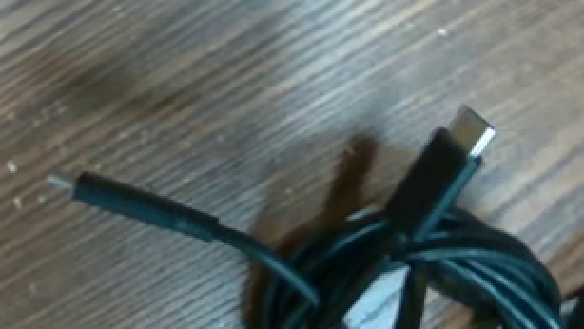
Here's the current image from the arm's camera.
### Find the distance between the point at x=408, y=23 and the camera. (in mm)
Approximately 179 millimetres.

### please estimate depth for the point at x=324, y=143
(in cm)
Approximately 18.4 centimetres.

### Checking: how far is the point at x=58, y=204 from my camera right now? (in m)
Approximately 0.176 metres.

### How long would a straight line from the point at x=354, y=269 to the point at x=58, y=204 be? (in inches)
Approximately 3.4 inches.

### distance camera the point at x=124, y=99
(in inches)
Approximately 6.8 inches.

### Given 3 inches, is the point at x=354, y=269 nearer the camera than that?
Nope.

